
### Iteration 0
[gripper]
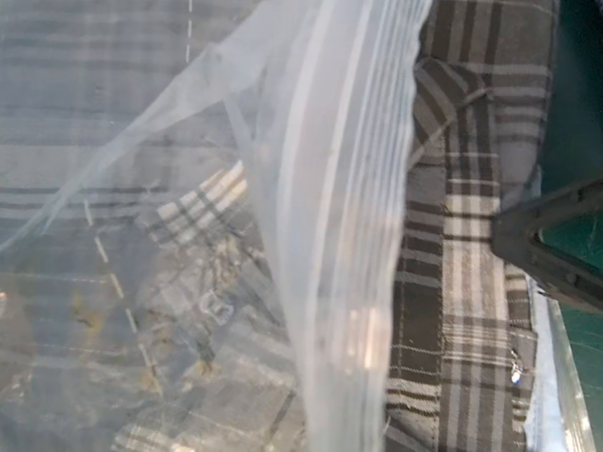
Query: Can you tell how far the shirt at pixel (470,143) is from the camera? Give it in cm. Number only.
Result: 16.4
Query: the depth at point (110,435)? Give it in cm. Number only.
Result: 18.1

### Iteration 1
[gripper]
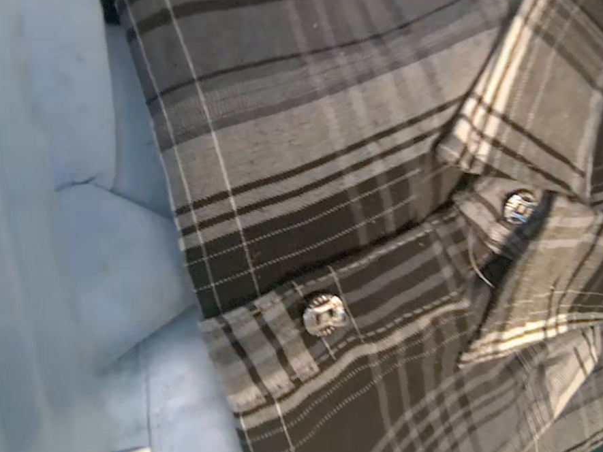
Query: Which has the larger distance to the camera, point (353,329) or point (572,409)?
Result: point (572,409)
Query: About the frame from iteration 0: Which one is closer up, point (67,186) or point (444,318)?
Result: point (444,318)
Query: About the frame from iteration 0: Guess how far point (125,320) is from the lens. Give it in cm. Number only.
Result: 17.9
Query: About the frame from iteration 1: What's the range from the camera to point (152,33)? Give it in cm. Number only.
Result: 13.0
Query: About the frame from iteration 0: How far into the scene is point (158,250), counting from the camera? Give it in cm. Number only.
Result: 17.6
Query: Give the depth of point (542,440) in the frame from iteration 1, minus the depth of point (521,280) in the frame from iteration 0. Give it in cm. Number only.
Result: 5.1
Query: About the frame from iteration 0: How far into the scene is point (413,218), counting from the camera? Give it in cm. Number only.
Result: 16.2
